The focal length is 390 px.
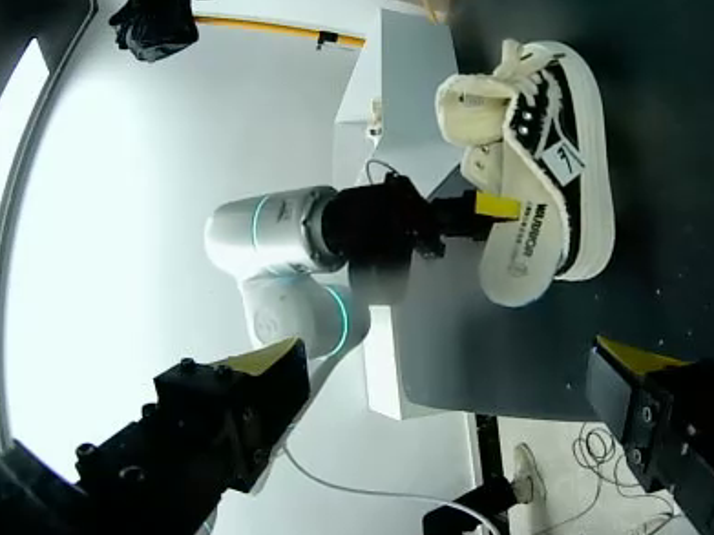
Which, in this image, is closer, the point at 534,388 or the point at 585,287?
the point at 585,287

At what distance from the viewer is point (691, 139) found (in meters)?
0.19

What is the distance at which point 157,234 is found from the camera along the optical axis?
1.60 m

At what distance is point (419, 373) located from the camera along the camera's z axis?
2.387ft

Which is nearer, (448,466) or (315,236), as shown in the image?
(315,236)

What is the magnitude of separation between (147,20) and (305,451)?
189.9 centimetres

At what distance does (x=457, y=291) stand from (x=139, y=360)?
148.7 cm

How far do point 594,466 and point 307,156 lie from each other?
185.0 cm

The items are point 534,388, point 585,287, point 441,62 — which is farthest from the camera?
point 441,62

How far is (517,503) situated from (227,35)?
2772 millimetres

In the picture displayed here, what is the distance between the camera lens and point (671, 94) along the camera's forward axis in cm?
20.4

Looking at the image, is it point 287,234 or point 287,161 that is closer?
point 287,234

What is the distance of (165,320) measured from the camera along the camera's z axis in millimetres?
1538

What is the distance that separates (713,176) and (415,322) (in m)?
0.60

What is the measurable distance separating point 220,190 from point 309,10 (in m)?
1.32

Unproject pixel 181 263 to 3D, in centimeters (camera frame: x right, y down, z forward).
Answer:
(-79.3, 0.8, 160.6)

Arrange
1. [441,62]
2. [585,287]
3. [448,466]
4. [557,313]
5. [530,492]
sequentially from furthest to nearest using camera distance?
[448,466] → [530,492] → [441,62] → [557,313] → [585,287]

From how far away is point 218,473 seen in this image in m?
0.08

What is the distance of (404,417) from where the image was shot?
1.26 m

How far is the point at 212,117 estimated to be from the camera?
1764 mm

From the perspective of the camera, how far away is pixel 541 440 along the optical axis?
1.38m

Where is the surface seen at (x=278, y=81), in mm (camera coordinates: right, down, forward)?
(-466, -965, 1876)

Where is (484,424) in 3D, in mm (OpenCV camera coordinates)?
(587, 803, 1738)
